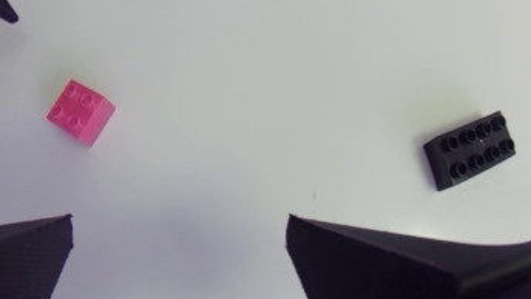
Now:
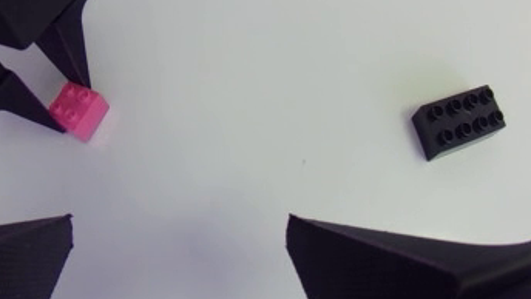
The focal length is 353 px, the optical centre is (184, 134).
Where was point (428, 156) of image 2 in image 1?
[439, 186]
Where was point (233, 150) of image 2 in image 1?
[240, 180]
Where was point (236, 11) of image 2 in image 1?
[241, 23]
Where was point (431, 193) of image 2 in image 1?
[439, 223]
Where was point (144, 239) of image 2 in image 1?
[147, 274]
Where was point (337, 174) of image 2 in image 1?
[347, 206]
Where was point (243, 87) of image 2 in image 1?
[249, 110]
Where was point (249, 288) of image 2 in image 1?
out of view
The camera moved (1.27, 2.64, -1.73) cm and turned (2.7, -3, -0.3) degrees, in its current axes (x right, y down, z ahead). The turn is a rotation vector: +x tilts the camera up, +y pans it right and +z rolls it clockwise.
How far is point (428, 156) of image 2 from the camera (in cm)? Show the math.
Match in image 1: (439, 186)
Lens distortion: too large to triangulate
Depth by eye ≈ 17.6 cm
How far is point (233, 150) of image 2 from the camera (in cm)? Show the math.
Match in image 1: (240, 180)
Lens distortion: small
Without the rotation = (240, 180) rotated by (-2.7, 3, 0.3) degrees = (259, 198)
Shift in y = 198 − 150 = 48 px
Pixels from centre = 198 − 134 = 64 px
Depth = (focal length × move down − pixels from centre × move ahead) / shift = (353 × 2.64 − 64 × (-1.73)) / 48 = (931.92 − (-110.72)) / 48 = 1042.64 / 48 = 21.7 cm
